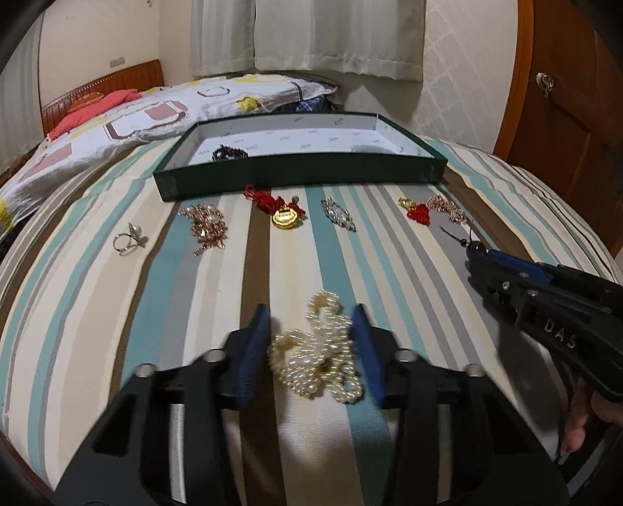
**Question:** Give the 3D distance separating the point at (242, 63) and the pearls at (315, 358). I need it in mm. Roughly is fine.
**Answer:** Approximately 1444 millimeters.

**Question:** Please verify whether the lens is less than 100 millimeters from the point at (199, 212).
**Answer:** No.

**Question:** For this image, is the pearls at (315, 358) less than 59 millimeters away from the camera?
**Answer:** No.

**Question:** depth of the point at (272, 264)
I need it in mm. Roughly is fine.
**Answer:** Approximately 157 millimeters.

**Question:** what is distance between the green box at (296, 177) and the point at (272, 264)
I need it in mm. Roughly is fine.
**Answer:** Approximately 107 millimeters.

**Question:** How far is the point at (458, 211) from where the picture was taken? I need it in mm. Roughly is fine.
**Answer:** Approximately 216 millimeters.

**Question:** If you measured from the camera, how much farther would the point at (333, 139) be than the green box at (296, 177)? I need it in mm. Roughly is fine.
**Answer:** Approximately 115 millimeters.

